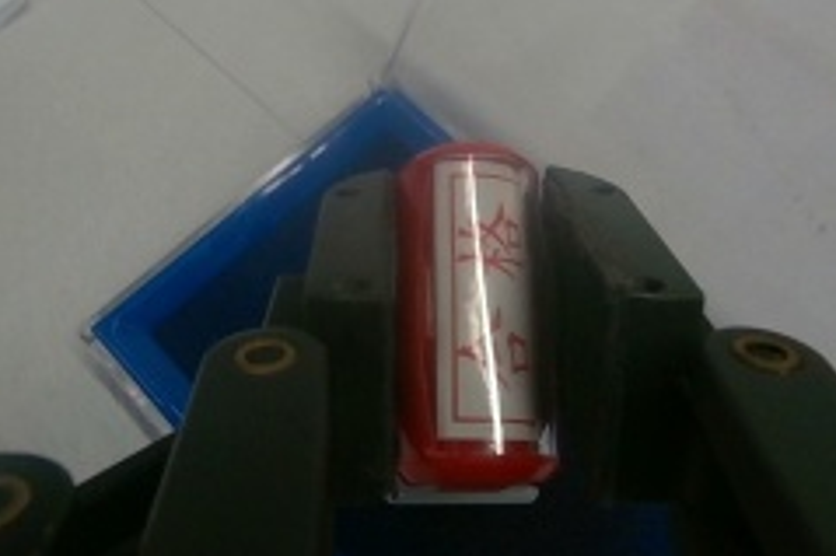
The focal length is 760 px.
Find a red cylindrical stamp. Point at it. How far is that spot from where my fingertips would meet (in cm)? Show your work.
Where the fingertips would meet: pixel (461, 235), depth ~ 11.2 cm
Red cylindrical stamp: pixel (477, 435), depth ~ 8.1 cm
Ahead = object depth - fingertip depth = 8.1 - 11.2 = -3.1 cm
Right of the fingertips ~ -0.1 cm
Down from the fingertips ~ 1.9 cm
Distance = sqrt(ahead**2 + right**2 + down**2) = sqrt((-3.1)**2 + (-0.1)**2 + 1.9**2) = 3.6 cm
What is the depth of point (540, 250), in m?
0.092
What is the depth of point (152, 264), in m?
0.172
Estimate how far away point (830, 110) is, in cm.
19.7
